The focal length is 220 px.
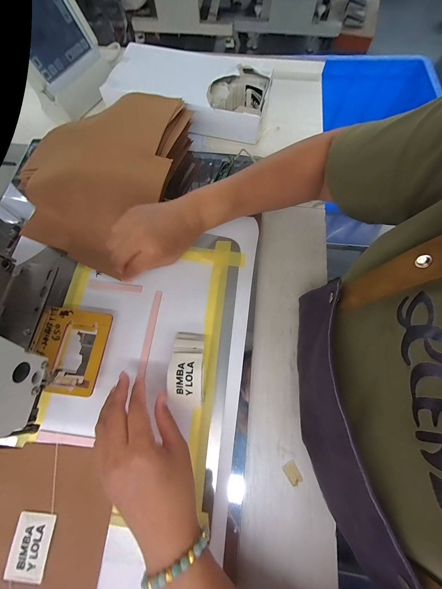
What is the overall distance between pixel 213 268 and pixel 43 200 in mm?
301

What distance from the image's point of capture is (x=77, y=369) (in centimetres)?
30.4

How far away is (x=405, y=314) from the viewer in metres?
0.19

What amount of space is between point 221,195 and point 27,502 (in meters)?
0.44

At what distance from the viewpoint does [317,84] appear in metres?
0.50

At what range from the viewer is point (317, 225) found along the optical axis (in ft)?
1.29

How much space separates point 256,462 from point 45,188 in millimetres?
513

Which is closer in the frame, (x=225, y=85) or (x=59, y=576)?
(x=59, y=576)

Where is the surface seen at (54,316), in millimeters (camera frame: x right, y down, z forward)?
(-226, 30, 305)

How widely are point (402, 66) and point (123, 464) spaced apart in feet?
3.38

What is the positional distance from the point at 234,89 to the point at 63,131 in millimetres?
333

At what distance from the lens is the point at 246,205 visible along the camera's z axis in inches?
12.53

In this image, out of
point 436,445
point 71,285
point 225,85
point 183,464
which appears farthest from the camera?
point 225,85

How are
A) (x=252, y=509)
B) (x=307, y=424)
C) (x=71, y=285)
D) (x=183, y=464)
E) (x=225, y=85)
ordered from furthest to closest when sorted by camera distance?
(x=225, y=85)
(x=71, y=285)
(x=252, y=509)
(x=307, y=424)
(x=183, y=464)

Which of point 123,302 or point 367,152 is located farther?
point 123,302

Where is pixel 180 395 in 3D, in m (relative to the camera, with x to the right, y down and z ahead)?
(-0.048, 0.119, 0.266)

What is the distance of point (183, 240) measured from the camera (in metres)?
0.29

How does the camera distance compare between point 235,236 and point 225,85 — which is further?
point 225,85

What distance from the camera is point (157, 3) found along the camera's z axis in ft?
5.65

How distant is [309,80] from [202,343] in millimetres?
630

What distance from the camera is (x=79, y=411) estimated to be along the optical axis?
0.29m

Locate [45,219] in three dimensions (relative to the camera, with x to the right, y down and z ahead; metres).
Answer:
(-0.286, -0.123, 0.366)

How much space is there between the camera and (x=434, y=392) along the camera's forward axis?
0.16 meters
